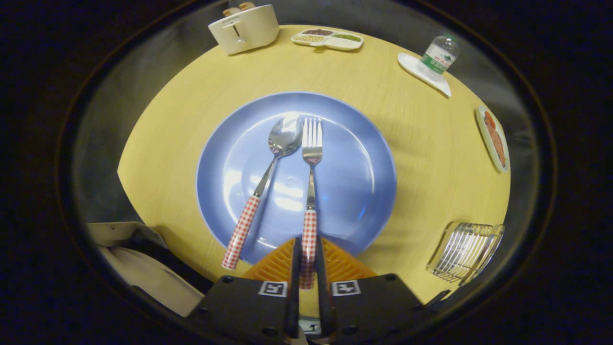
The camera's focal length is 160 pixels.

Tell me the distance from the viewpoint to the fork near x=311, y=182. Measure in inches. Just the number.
6.3
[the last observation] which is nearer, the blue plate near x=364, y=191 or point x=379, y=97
blue plate near x=364, y=191
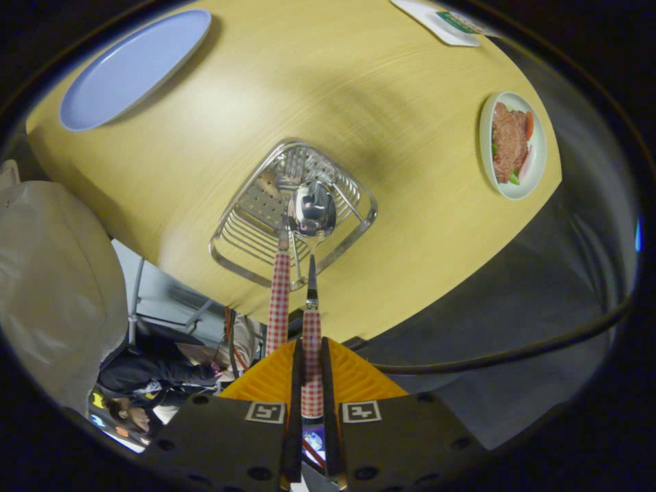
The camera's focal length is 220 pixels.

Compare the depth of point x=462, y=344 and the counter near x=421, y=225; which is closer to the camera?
counter near x=421, y=225
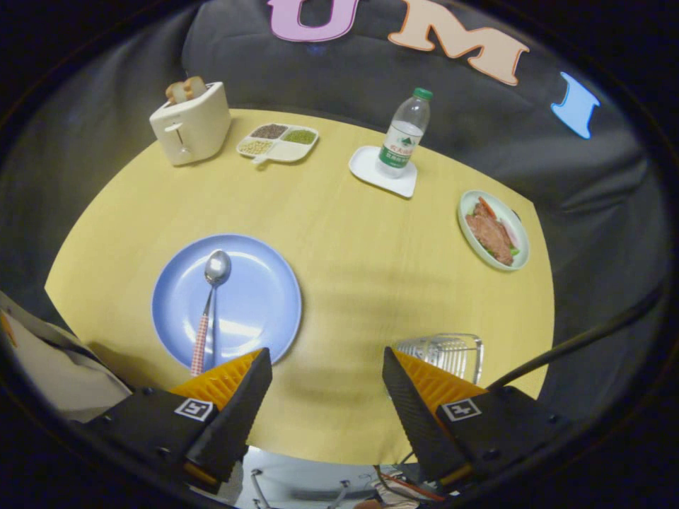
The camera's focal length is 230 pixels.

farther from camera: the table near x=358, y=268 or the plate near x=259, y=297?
table
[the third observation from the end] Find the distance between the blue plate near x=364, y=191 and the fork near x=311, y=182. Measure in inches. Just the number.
2.2
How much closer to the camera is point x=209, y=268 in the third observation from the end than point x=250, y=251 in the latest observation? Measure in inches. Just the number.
5.5
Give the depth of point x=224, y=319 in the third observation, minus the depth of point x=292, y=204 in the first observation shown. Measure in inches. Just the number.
4.0
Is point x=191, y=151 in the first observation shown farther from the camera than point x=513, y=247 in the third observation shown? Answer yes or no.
No.
